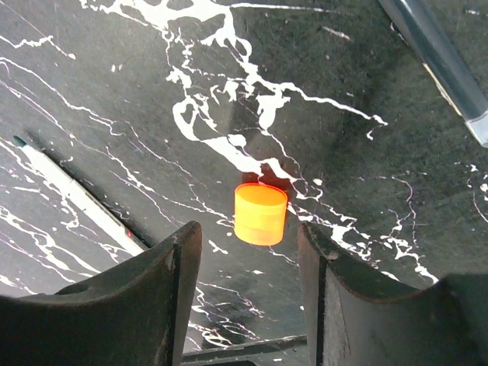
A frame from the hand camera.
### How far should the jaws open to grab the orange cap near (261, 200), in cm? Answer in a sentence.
To fit around the orange cap near (261, 200), the fingers should spread 2.6 centimeters.

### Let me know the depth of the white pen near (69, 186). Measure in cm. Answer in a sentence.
Along the camera's viewing axis, the white pen near (69, 186) is 19.4 centimeters out.

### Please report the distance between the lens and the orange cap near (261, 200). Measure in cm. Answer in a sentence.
Relative to the camera, the orange cap near (261, 200) sits at a depth of 16.4 centimeters.

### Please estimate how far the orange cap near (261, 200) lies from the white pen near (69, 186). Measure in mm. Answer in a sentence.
The vector from the orange cap near (261, 200) to the white pen near (69, 186) has a length of 116 millimeters.

